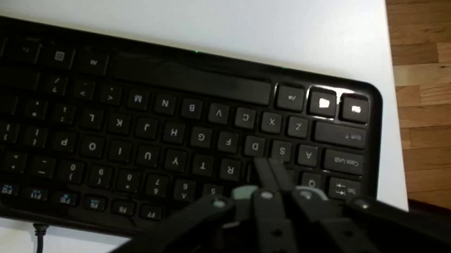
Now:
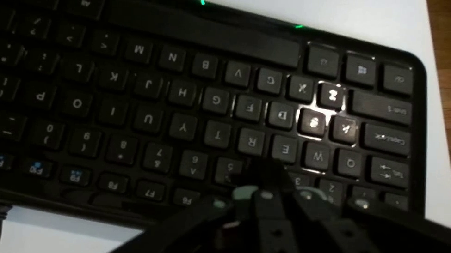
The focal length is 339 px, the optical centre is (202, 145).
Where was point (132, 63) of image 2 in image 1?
[133, 110]
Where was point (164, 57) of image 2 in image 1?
[158, 104]
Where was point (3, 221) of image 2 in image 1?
[44, 236]
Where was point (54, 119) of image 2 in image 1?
[76, 160]
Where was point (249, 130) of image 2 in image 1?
[228, 160]
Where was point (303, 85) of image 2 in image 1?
[273, 119]
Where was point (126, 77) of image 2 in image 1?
[128, 122]
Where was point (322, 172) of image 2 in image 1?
hidden
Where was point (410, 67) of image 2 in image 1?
[367, 96]
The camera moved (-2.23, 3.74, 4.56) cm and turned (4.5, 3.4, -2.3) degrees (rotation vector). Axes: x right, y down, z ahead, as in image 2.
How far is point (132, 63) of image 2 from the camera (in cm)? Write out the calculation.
Same point in image 1: (133, 110)
Lens distortion: small
Without the rotation = (133, 110) rotated by (-4.5, -3.4, 2.3) degrees = (113, 133)
Shift in y = 133 − 63 = 70 px
Pixels from centre = 133 − 145 = -12 px
Depth = (focal length × move down − pixels from centre × move ahead) / shift = (339 × 3.74 − (-12) × 4.56) / 70 = (1267.86 − (-54.72)) / 70 = 1322.58 / 70 = 18.9 cm
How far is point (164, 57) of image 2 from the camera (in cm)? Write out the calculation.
Same point in image 1: (158, 104)
Lens distortion: small
Without the rotation = (158, 104) rotated by (-4.5, -3.4, 2.3) degrees = (139, 128)
Shift in y = 128 − 57 = 71 px
Pixels from centre = 128 − 145 = -17 px
Depth = (focal length × move down − pixels from centre × move ahead) / shift = (339 × 3.74 − (-17) × 4.56) / 71 = (1267.86 − (-77.52)) / 71 = 1345.38 / 71 = 18.9 cm
